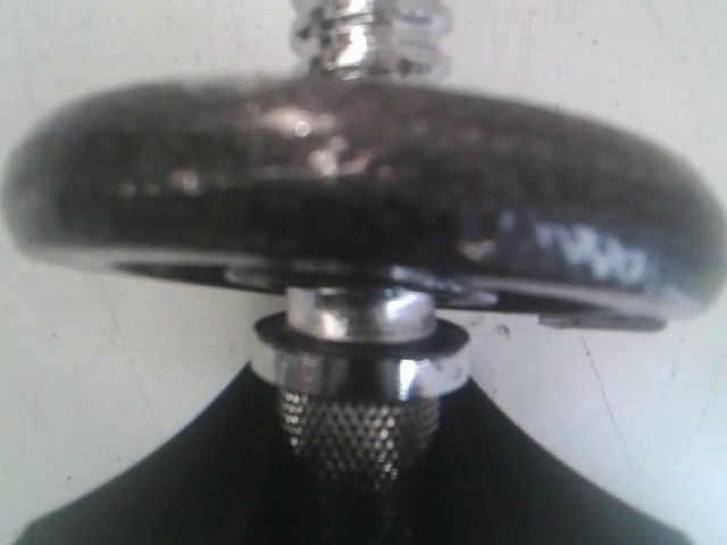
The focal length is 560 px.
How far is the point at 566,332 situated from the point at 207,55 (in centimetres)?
10.6

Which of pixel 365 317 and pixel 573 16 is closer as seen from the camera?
pixel 365 317

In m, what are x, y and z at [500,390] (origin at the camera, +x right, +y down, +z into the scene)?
(0.033, 0.034, 0.135)

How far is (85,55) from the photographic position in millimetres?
122

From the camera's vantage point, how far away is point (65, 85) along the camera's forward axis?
0.121 m

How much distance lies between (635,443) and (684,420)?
1.4cm

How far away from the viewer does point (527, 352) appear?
0.446 ft

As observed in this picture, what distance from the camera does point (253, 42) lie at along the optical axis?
0.415 ft

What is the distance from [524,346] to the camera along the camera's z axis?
0.136 metres

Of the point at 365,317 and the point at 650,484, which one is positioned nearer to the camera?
the point at 365,317

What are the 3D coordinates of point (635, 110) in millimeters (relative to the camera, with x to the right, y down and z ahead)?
(67, -34, 139)

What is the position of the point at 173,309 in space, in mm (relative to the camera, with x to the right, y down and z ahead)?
(-42, 14, 125)

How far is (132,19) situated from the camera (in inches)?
4.86

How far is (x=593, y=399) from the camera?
0.138 m

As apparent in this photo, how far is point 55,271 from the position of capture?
12.2 cm

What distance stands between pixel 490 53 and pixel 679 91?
49 millimetres

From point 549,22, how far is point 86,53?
106 millimetres

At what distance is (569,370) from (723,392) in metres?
0.041

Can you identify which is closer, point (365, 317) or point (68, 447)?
point (365, 317)

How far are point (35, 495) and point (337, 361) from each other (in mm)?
87

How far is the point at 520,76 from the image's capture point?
135 mm
